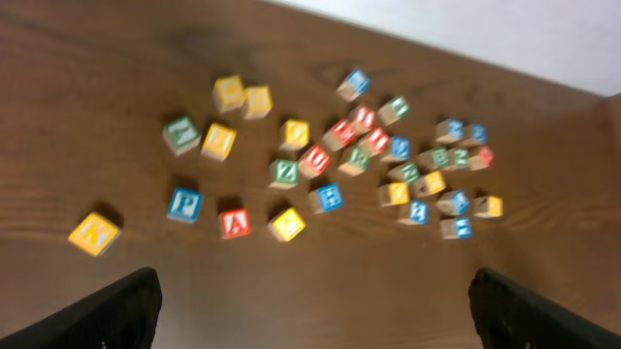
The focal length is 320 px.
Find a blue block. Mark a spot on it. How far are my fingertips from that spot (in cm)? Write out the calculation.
Where the fingertips would meet: at (309, 286), depth ≈ 9.5 cm
Blue block: at (331, 197), depth ≈ 41.5 cm
Ahead = object depth − fingertip depth = 41.5 − 9.5 = 32.0 cm
Right of the fingertips ≈ 2.5 cm
Down from the fingertips ≈ -0.4 cm
Straight-line distance = √(ahead² + right² + down²) = √(32.0² + 2.5² + (-0.4)²) = 32.1 cm
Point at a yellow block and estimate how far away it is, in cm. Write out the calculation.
Pixel: (289, 224)
Opposite edges: (278, 232), (300, 216)
Size in the image = √((300 − 278)² + (232 − 216)²) = 27 px
Physical size ≈ 3.3 cm
Distance from the camera = focal length × physical size / size in the image = 320 × 3.3 / 27 = 39.1 cm
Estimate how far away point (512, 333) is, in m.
0.079
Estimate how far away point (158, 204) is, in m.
0.358
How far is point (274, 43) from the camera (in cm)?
46.1
